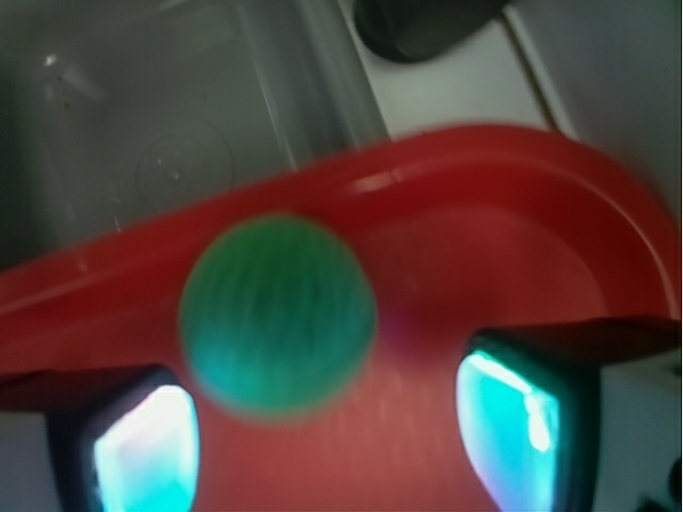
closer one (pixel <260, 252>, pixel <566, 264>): pixel <260, 252>
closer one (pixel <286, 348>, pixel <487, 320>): pixel <286, 348>
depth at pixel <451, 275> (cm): 8.8
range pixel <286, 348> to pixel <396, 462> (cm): 5.6
